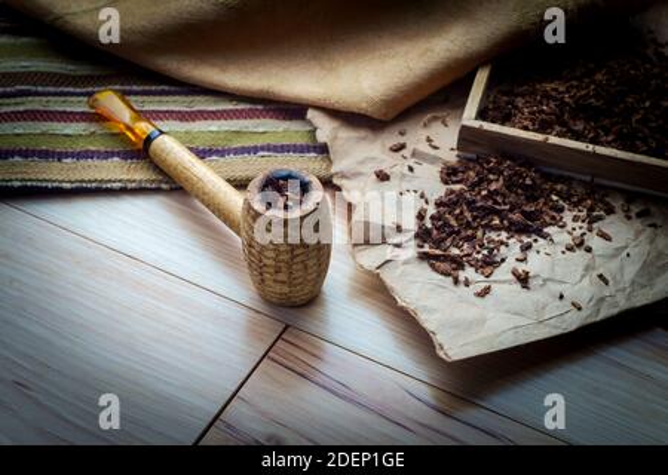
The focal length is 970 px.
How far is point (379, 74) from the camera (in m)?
0.44
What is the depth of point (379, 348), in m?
0.37
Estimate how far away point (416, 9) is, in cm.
44.6
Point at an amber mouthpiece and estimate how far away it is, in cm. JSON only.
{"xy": [122, 115], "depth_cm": 42.1}
